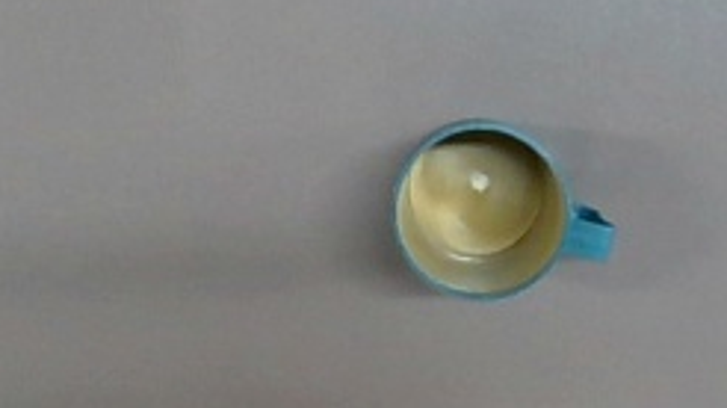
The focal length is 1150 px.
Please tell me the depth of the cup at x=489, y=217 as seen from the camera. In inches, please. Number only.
24.2
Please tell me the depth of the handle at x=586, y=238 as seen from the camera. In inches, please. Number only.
23.6
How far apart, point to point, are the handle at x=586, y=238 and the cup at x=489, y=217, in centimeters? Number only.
5.4
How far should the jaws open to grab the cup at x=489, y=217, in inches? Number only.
3.6
